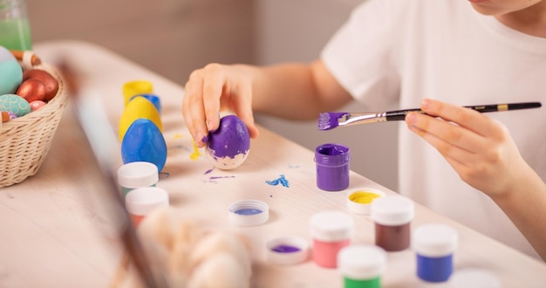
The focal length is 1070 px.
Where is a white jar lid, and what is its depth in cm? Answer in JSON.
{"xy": [361, 262], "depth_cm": 73.4}
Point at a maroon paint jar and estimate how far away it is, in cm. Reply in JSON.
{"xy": [392, 222], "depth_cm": 79.0}
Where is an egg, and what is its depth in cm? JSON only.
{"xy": [228, 143], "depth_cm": 94.2}
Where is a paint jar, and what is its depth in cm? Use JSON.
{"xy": [434, 251], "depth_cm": 75.4}
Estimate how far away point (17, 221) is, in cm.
87.8
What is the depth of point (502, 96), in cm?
104.8
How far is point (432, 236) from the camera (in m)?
0.76
